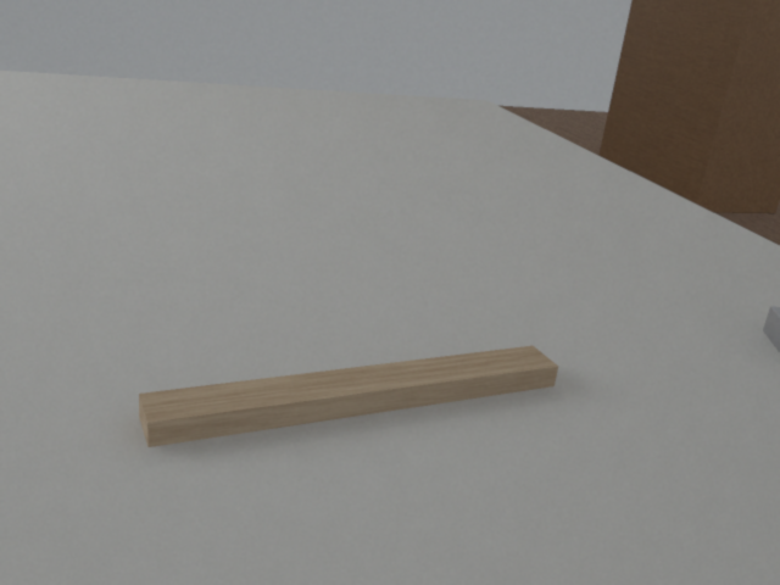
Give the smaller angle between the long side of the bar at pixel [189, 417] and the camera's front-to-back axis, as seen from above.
63°

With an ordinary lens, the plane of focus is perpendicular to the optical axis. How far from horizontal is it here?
67°

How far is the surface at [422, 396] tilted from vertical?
0°

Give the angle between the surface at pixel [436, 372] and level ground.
0°

